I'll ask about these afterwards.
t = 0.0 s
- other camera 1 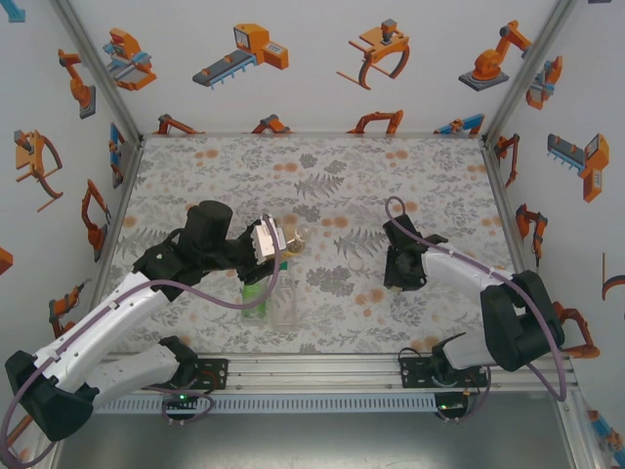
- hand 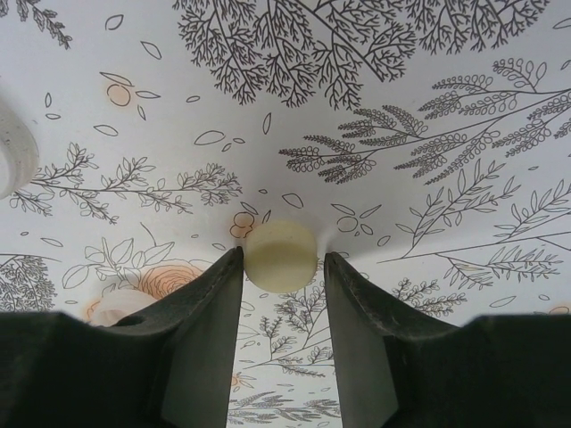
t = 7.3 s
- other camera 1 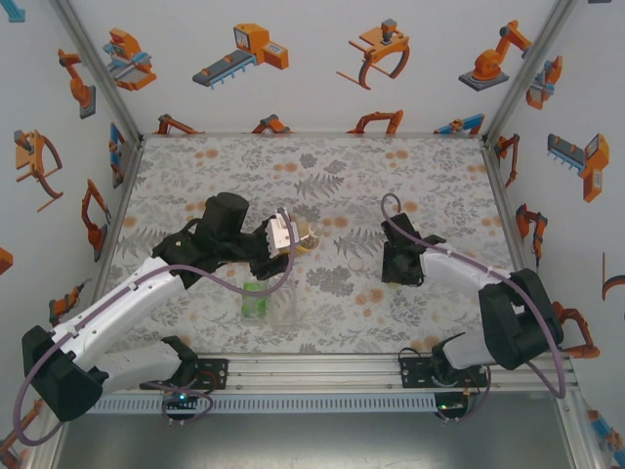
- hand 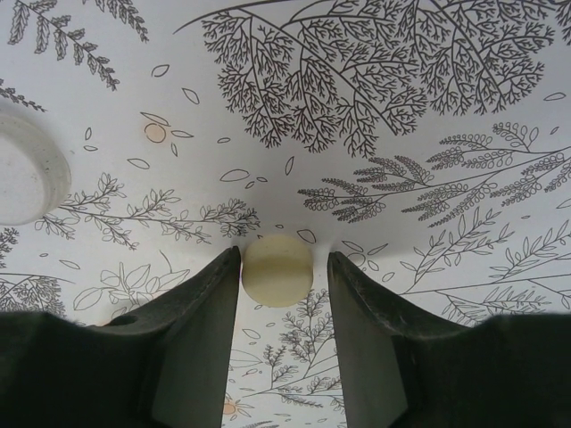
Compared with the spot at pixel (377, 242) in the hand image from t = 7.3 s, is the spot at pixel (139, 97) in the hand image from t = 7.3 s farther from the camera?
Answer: Nope.
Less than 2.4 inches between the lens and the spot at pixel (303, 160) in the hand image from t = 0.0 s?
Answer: Nope.
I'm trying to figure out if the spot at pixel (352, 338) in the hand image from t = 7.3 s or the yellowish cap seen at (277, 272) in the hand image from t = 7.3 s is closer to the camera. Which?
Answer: spot at pixel (352, 338) in the hand image from t = 7.3 s
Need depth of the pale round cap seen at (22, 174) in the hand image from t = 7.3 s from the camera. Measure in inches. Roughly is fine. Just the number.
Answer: 5
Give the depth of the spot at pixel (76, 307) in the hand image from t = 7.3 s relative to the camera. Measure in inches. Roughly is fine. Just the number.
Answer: 7
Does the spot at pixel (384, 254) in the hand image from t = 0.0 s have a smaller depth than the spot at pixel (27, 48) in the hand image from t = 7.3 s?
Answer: Nope.
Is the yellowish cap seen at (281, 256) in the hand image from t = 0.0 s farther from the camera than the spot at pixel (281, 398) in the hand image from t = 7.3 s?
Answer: Nope.
